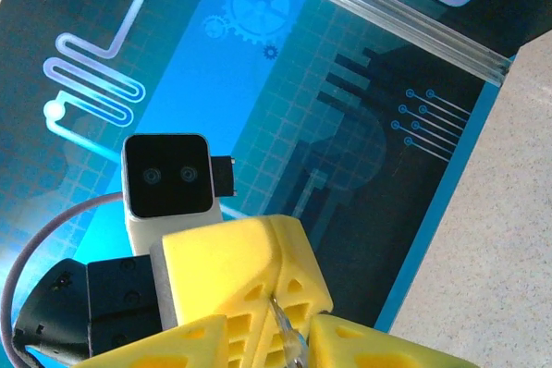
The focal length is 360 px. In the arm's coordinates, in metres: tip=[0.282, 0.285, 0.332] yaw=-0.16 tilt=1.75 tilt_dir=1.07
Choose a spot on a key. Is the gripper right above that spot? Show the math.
Key: pixel (295, 361)
Spot straight below the gripper: (285, 340)
Error right in the picture ~ -0.002 m
Error up in the picture ~ -0.003 m
Picture right, in the arm's axes = (cos(yaw), sin(yaw)) = (cos(-0.16), sin(-0.16)) = (0.987, -0.159)
Picture up, in the arm's axes = (-sin(yaw), cos(yaw)) = (0.159, 0.987)
Move = error right * picture right + error up * picture up = -0.002 * (0.987, -0.159) + (-0.003) * (0.159, 0.987) = (-0.002, -0.003) m
Goal = tip + move = (0.282, 0.285) + (-0.002, -0.003) = (0.280, 0.282) m
Distance to move = sqrt((-0.002)**2 + (-0.003)**2) = 0.004 m
Lined up (within 0.02 m)? 0.004 < 0.02, so yes
